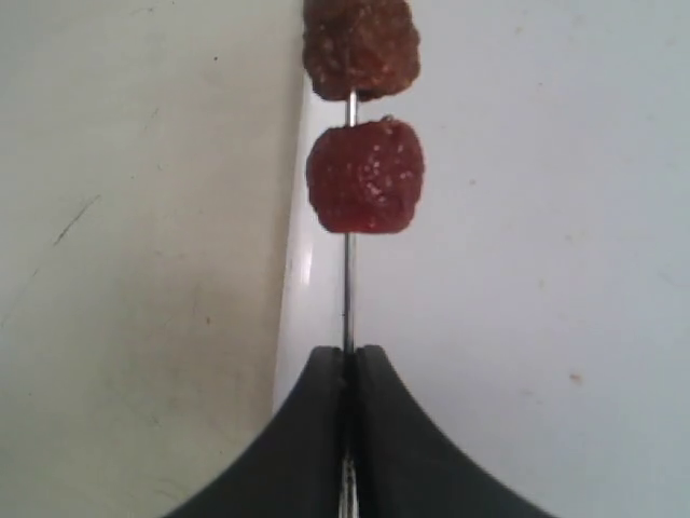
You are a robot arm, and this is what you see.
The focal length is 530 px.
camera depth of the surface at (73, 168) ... 34.2 cm
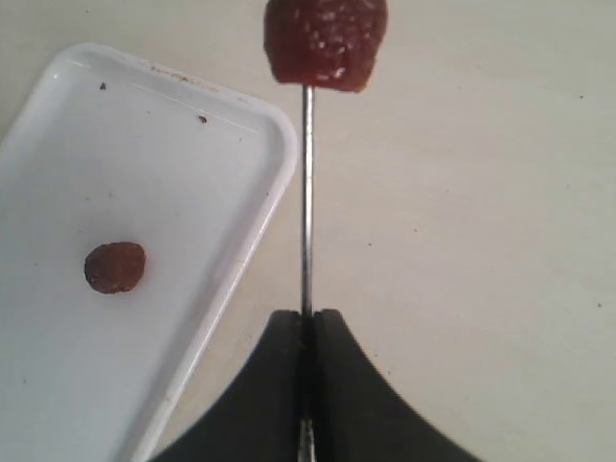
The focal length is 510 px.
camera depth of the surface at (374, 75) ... 24.9 cm
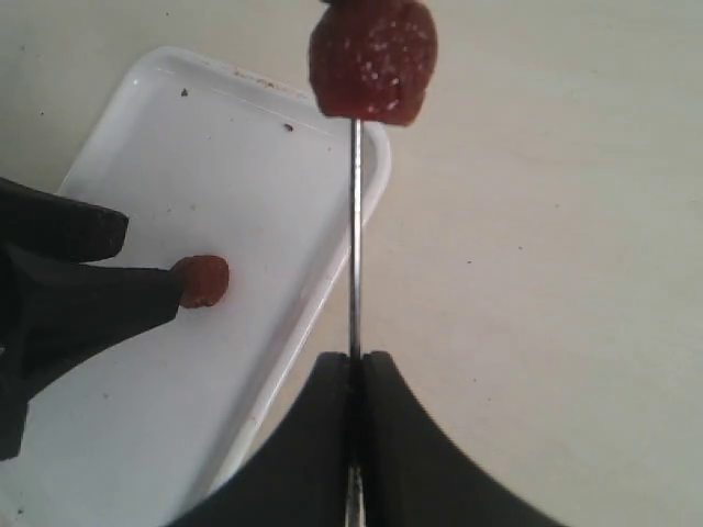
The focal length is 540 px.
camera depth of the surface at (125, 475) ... 25.9 cm
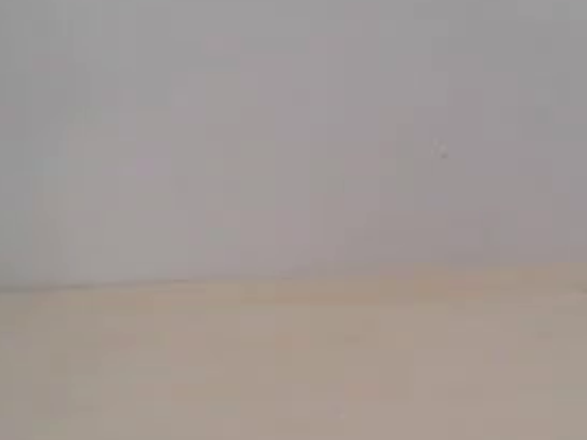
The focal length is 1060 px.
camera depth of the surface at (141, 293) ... 69.7 cm
